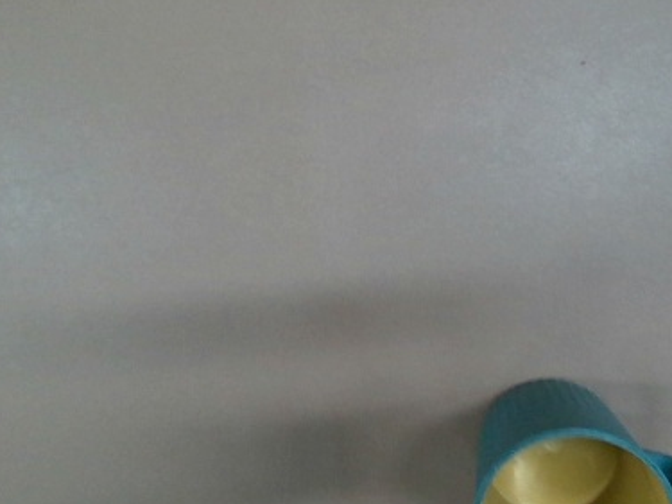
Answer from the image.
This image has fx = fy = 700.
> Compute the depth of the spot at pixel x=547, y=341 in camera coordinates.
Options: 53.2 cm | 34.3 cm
34.3 cm
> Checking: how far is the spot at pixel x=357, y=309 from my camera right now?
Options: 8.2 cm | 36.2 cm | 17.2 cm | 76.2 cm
36.2 cm
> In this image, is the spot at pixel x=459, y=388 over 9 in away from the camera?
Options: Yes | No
Yes
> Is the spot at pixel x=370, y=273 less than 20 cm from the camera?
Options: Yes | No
No
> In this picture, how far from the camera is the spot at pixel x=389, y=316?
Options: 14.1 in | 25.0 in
14.1 in
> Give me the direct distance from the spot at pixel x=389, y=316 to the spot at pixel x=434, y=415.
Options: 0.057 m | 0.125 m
0.057 m
